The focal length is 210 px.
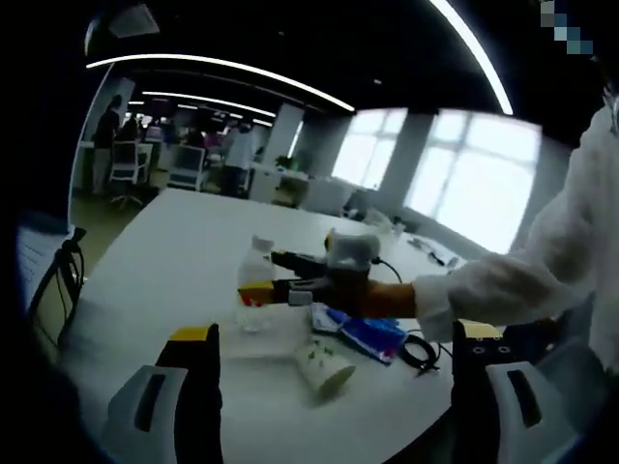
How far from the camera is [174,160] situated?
189.1 cm

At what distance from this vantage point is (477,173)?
6.802ft

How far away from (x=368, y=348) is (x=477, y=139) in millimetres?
3014

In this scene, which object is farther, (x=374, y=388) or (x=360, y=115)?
(x=360, y=115)

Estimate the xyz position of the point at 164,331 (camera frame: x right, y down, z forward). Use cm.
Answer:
(-26.8, 15.1, 22.6)

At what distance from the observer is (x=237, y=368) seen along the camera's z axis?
236 mm

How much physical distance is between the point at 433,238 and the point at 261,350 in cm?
272.8

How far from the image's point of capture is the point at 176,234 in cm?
49.2

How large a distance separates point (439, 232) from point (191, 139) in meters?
3.577

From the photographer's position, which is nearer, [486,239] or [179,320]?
[179,320]

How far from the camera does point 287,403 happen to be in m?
0.211

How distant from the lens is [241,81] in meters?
3.634

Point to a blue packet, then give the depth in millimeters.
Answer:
(367, 334), 372 millimeters

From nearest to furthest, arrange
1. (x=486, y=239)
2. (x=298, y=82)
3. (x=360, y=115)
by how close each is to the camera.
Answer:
(x=486, y=239), (x=298, y=82), (x=360, y=115)

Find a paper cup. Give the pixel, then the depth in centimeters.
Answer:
[323,365], 24.0 centimeters

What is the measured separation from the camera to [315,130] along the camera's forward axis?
5767 millimetres

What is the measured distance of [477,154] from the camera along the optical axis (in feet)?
6.745

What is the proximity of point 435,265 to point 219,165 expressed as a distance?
10.205ft

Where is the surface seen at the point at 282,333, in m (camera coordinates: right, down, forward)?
(-0.086, 0.174, 0.342)

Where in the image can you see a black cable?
(417, 353)
